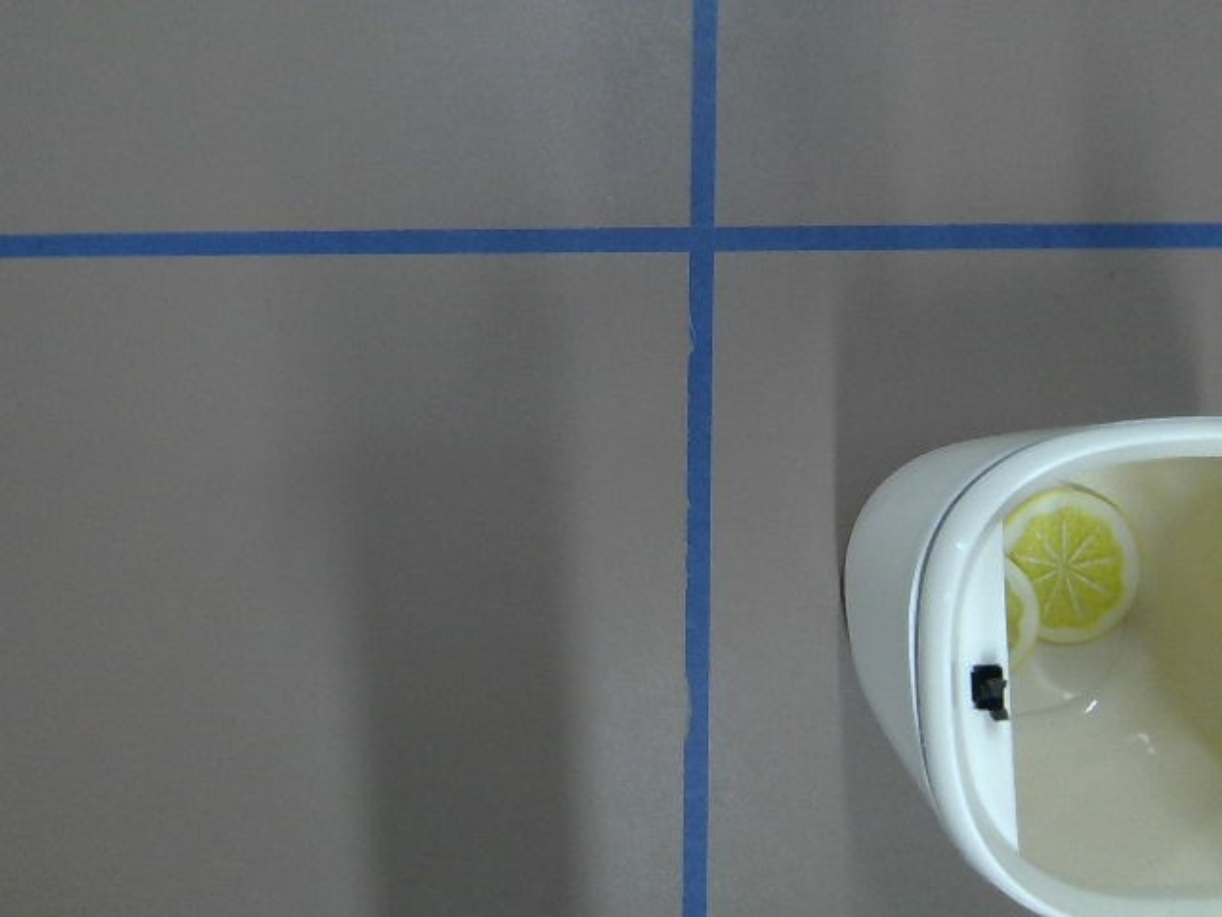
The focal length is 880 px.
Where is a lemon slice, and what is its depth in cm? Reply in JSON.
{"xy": [1072, 543], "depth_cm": 34.8}
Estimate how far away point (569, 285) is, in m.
0.366
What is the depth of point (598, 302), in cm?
36.6
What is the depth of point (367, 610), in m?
0.373
